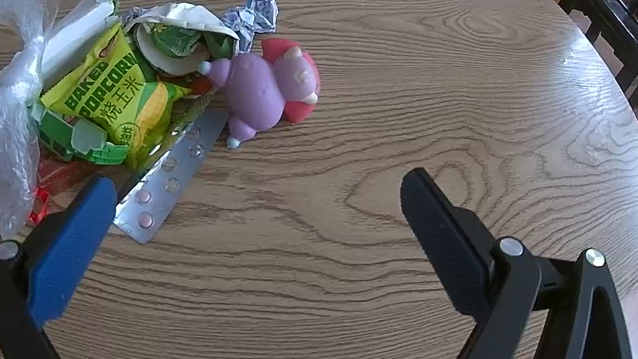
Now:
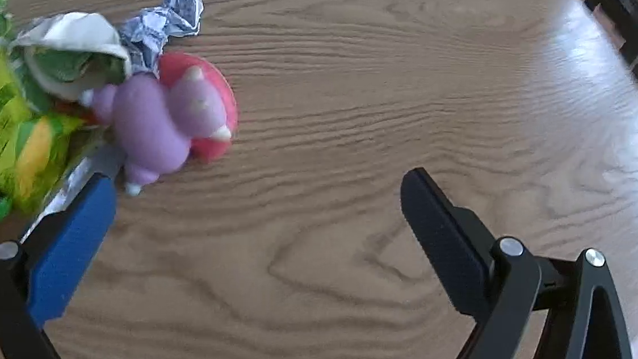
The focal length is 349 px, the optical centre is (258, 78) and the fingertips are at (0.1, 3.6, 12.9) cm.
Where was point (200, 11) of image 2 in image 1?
[276, 13]
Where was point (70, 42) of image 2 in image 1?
[192, 22]
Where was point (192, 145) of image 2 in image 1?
[284, 109]
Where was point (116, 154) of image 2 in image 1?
[222, 115]
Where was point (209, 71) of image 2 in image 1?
[304, 52]
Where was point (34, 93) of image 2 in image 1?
[145, 65]
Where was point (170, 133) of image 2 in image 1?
[274, 96]
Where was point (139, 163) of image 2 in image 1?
[245, 120]
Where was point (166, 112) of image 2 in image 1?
[272, 80]
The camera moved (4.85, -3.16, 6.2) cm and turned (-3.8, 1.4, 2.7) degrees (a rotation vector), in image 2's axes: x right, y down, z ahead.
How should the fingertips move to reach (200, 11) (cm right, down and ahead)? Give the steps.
Same point in image 1: (276, 13)
Lens distortion: small
Corrected for the turn = (276, 13) rotated by (3.8, -1.4, -2.7) degrees = (264, -12)
Shift in x = 264 - 200 = 64 px
Pixels from centre = 264 - 258 = 6 px
Depth = (focal length * move right - pixels from centre * move ahead) / shift = (349 * 4.85 - 6 * 6.2) / 64 = (1692.65 - 37.2) / 64 = 1655.45 / 64 = 25.9 cm
Right of the camera: about -4.4 cm
Down from the camera: about -5.1 cm
From the fingertips = (right, down, depth) - fingertips = (-4.4, -5.1, 25.9) - (0.1, 3.6, 12.9) = (-4.5, -8.7, 13.0) cm
Between the fingers? no
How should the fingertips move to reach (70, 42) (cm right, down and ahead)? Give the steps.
Same point in image 1: (192, 22)
Lens distortion: too large to triangulate
Estimated depth: about 17.6 cm
Right of the camera: about -10.6 cm
Down from the camera: about -2.0 cm
From the fingertips = (right, down, depth) - fingertips = (-10.6, -2.0, 17.6) - (0.1, 3.6, 12.9) = (-10.7, -5.6, 4.7) cm
Between the fingers? no
